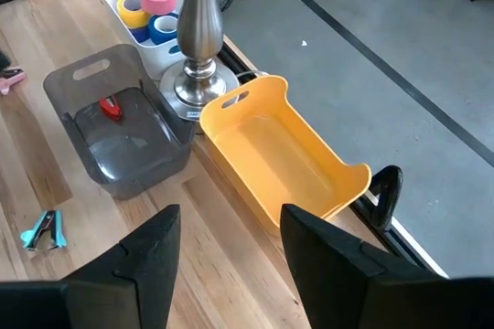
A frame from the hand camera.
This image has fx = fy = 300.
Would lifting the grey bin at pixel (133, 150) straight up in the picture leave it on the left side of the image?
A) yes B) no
A
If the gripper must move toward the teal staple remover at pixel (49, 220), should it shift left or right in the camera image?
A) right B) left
B
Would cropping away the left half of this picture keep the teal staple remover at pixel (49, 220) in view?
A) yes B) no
B
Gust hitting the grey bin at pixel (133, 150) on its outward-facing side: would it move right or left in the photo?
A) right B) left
A
